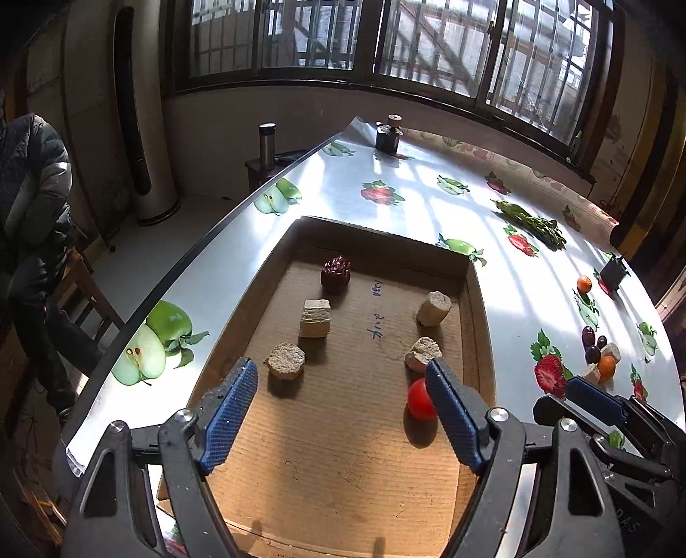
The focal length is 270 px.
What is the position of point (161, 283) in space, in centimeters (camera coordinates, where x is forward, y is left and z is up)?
(22.4, 18.5, -0.3)

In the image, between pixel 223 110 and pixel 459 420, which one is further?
pixel 223 110

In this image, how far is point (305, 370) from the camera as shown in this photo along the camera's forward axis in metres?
0.198

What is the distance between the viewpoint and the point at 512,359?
22.4 centimetres

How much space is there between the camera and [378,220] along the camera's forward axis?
36.1cm

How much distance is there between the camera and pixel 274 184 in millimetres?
350

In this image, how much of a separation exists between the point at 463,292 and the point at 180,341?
0.284 meters

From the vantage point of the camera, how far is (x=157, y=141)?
3.965 ft

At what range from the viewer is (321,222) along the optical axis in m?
0.282

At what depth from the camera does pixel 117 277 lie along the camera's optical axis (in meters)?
1.127

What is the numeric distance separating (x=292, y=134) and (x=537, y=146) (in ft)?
4.196

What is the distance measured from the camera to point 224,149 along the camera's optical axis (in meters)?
1.398

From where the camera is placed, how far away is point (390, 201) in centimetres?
40.5

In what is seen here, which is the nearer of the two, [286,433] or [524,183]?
[286,433]

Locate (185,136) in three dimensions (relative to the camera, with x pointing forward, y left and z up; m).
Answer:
(1.352, 1.049, 0.969)

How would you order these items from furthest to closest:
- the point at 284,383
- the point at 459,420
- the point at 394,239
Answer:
the point at 394,239 > the point at 284,383 > the point at 459,420

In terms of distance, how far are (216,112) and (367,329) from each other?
1644 millimetres

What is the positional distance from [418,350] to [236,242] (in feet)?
0.708

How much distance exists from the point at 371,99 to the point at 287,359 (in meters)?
1.269

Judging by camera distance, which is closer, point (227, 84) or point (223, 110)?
point (227, 84)

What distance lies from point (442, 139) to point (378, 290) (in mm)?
554

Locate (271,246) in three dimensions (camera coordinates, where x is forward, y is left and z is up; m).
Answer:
(0.295, 0.083, 0.038)

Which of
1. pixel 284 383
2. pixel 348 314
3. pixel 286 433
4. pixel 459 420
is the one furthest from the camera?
pixel 348 314
